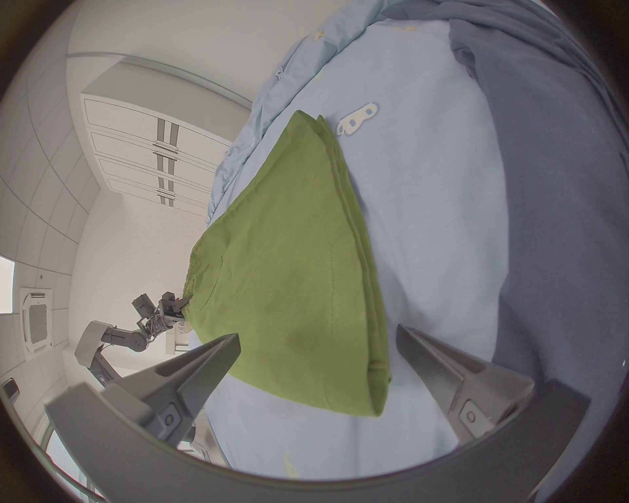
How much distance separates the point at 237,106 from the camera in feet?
3.681

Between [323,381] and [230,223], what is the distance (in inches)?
12.23

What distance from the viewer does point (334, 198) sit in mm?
121

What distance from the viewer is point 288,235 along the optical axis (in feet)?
0.509

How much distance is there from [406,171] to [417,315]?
82mm

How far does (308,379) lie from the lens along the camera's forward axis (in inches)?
3.06

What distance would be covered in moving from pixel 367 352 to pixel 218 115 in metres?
1.655

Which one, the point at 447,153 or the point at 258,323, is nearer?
the point at 447,153

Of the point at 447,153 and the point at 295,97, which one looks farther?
the point at 295,97

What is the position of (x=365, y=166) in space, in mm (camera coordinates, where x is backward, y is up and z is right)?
(-117, 65, 39)

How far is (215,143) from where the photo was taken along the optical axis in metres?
1.058

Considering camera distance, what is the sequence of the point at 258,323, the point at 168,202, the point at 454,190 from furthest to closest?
the point at 168,202 > the point at 258,323 > the point at 454,190

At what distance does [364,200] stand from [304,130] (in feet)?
0.374

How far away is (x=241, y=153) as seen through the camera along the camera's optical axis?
570mm

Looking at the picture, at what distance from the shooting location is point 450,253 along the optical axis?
64 millimetres

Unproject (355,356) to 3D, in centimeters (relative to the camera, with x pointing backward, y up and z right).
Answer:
(-7.0, -4.8, 2.0)

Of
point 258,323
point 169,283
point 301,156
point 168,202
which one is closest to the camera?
point 258,323

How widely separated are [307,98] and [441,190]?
0.345m

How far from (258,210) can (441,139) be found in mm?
211

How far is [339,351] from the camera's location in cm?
7.6

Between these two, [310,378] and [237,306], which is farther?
[237,306]

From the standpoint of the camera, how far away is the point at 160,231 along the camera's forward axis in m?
2.223

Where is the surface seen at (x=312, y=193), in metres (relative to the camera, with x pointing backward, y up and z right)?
(-0.144, 0.051, -0.001)
